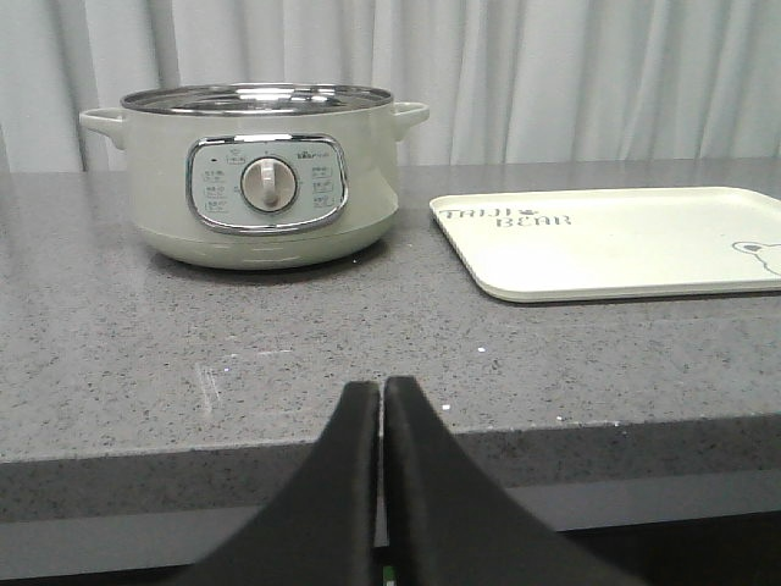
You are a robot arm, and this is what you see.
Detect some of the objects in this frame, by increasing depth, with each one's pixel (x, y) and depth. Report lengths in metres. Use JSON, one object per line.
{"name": "beige slow cooker", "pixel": [248, 176], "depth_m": 0.440}
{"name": "cream cutting board", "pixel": [530, 247], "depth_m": 0.554}

